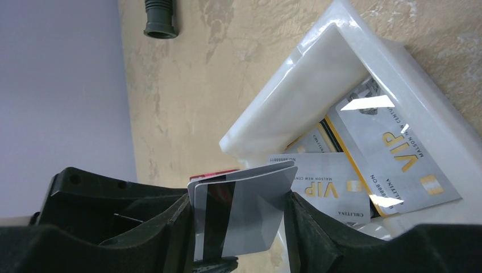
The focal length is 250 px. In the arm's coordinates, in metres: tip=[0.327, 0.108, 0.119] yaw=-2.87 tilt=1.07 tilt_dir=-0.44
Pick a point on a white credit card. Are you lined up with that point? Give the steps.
White credit card: at (408, 186)
Where the gripper would land if lowered straight down: (330, 159)
Offset right in the image: about 0.058 m
Offset up in the image: about -0.004 m
Image right, in the arm's axes = (cos(yaw), sin(yaw)) = (cos(-2.87), sin(-2.87)) = (-0.963, -0.268)
Image up, in the arm's axes = (-sin(yaw), cos(yaw)) = (0.268, -0.963)
Move = offset right * image right + offset up * image up = 0.058 * (-0.963, -0.268) + (-0.004) * (0.268, -0.963) = (-0.057, -0.012) m
Target = tip + move = (0.327, 0.108) + (-0.057, -0.012) = (0.270, 0.096) m
Distance to move = sqrt((-0.057)^2 + (-0.012)^2) = 0.058 m
Lined up (within 0.02 m)? 0.058 >= 0.02, so no
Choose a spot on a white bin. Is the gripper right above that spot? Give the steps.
White bin: at (340, 52)
Where the gripper would land if lowered straight down: (330, 159)
Offset right in the image: about 0.032 m
Offset up in the image: about 0.075 m
Image right, in the arm's axes = (cos(yaw), sin(yaw)) = (cos(-2.87), sin(-2.87)) = (-0.963, -0.268)
Image up, in the arm's axes = (-sin(yaw), cos(yaw)) = (0.268, -0.963)
Move = offset right * image right + offset up * image up = 0.032 * (-0.963, -0.268) + 0.075 * (0.268, -0.963) = (-0.011, -0.081) m
Target = tip + move = (0.327, 0.108) + (-0.011, -0.081) = (0.316, 0.027) m
Distance to move = sqrt((-0.011)^2 + (-0.081)^2) = 0.082 m
Lined up (within 0.02 m)? 0.082 >= 0.02, so no
